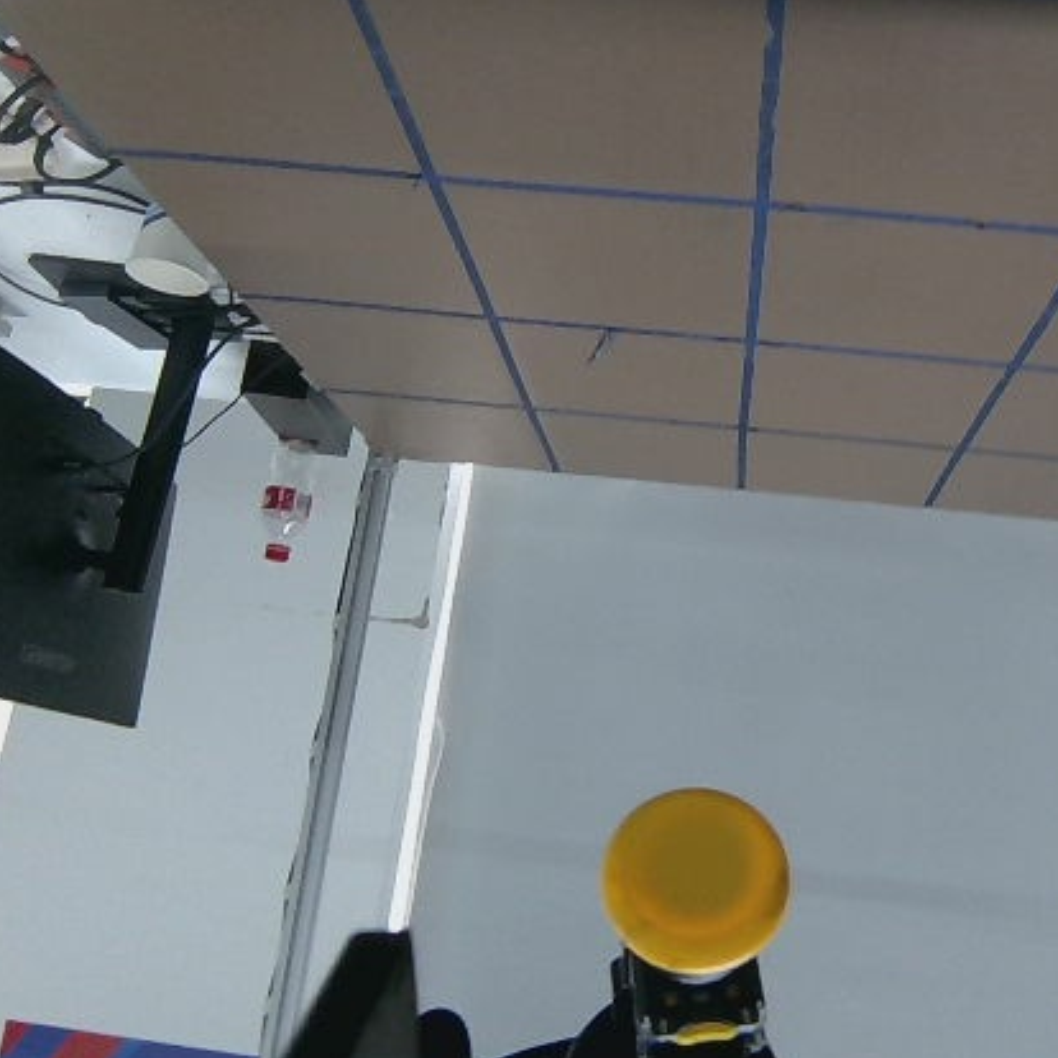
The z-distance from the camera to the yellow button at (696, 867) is 31 centimetres.
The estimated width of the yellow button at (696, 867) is 5 centimetres.
